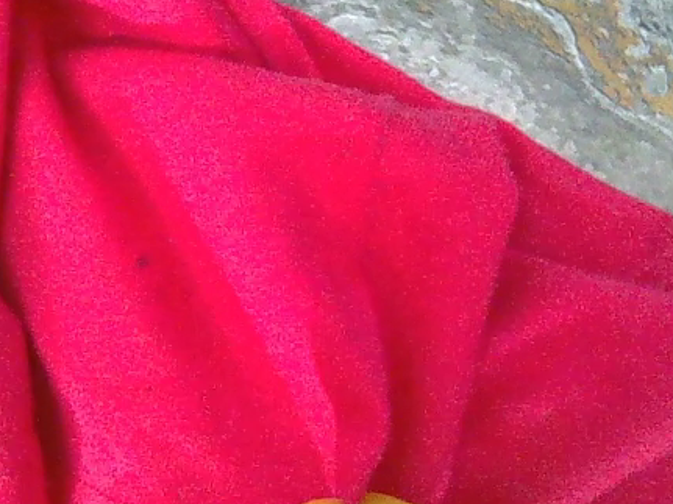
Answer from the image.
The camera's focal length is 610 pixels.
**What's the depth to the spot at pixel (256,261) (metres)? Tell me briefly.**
In camera coordinates, the spot at pixel (256,261) has a depth of 0.097m.

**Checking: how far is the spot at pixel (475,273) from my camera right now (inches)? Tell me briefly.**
From where the picture was taken, the spot at pixel (475,273) is about 3.8in away.

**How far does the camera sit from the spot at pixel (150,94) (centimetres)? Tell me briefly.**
From where the picture was taken, the spot at pixel (150,94) is about 10.7cm away.

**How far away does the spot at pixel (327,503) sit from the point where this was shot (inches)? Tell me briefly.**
The spot at pixel (327,503) has a depth from the camera of 3.3in.

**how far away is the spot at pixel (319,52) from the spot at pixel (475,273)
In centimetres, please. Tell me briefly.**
The Euclidean distance from the spot at pixel (475,273) to the spot at pixel (319,52) measures 5.3cm.

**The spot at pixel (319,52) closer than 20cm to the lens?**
Yes

